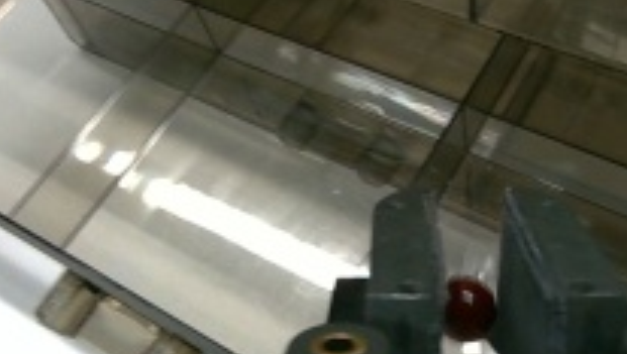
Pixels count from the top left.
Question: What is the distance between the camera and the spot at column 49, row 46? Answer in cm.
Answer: Approx. 25.0 cm

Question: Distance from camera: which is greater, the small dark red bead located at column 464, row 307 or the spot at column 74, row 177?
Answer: The spot at column 74, row 177

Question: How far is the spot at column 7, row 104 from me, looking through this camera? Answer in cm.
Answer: Approx. 23.8 cm

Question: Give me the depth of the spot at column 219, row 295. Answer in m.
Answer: Approx. 0.181 m

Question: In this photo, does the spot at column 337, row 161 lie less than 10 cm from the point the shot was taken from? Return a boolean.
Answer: False

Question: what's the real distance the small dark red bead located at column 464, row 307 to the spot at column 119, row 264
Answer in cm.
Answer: Approx. 12.5 cm

